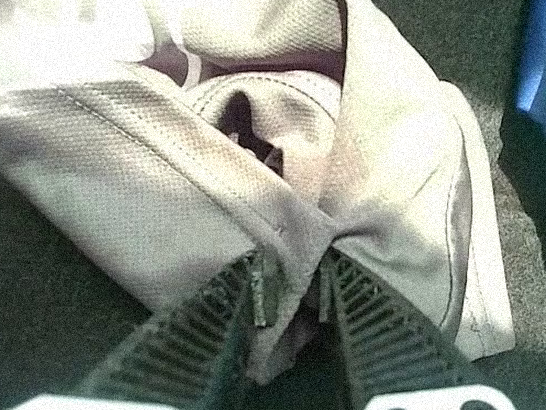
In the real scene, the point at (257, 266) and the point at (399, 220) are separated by 0.04 m, point to point.
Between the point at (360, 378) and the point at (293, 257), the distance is 0.05 m.
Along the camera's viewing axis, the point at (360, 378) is 0.09 m out.
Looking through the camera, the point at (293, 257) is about 0.13 m away.
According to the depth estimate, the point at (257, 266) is 0.12 m from the camera.
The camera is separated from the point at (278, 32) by 0.14 m.
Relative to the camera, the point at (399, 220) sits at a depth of 0.13 m.
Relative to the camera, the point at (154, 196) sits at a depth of 0.14 m.
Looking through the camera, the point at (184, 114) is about 0.13 m away.
